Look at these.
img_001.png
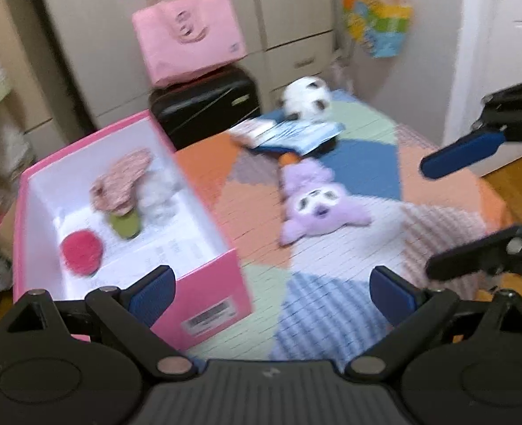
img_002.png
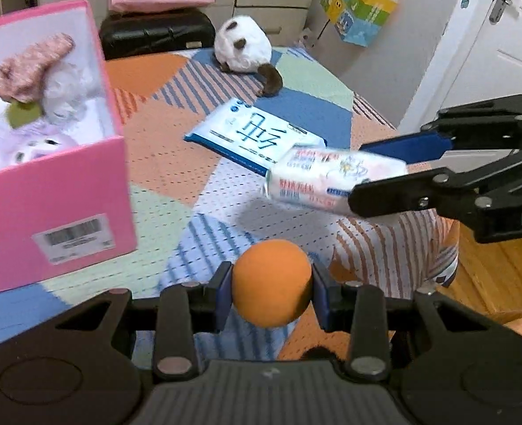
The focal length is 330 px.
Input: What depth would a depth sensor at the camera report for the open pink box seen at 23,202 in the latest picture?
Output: About 14.3 centimeters.
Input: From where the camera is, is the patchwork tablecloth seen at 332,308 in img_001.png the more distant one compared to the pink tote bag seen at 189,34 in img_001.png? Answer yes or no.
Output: No.
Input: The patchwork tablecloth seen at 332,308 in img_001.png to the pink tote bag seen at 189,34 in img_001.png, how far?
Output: That's roughly 91.6 centimeters.
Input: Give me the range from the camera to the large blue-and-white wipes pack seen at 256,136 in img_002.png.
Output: I'd estimate 32.3 centimeters.
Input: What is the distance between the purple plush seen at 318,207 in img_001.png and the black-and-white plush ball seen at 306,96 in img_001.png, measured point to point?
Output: They're about 19.5 centimeters apart.
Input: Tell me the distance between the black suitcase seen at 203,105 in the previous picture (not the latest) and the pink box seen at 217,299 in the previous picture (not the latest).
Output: About 81.3 centimeters.
